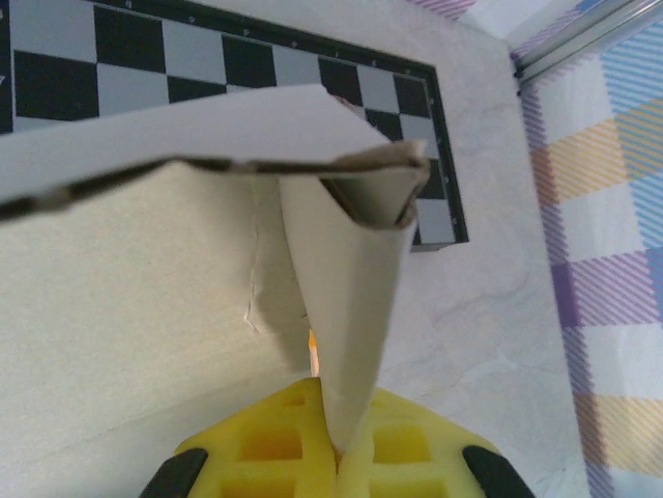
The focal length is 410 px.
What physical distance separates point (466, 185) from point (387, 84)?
0.16 meters

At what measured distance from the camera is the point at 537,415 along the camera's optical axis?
0.44 metres

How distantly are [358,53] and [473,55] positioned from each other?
0.784 ft

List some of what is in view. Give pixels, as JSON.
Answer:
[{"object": "paper box", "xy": [352, 302]}]

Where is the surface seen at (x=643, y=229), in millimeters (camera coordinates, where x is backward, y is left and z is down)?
(-491, -386, -25)

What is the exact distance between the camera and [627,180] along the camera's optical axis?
1.665 feet

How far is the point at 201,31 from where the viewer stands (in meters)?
0.28

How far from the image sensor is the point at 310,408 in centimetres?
7.8

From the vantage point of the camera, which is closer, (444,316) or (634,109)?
(444,316)

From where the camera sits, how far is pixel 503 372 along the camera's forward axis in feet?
1.41

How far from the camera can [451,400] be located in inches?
15.15

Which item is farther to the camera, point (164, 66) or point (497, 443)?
point (497, 443)

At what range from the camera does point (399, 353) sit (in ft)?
1.20

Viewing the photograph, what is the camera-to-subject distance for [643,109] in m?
0.49

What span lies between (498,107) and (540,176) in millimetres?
146

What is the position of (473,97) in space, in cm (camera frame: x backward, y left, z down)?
(-49.9, -18.2, -18.9)

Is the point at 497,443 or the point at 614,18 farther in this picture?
the point at 614,18

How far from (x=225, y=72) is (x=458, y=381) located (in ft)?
1.11
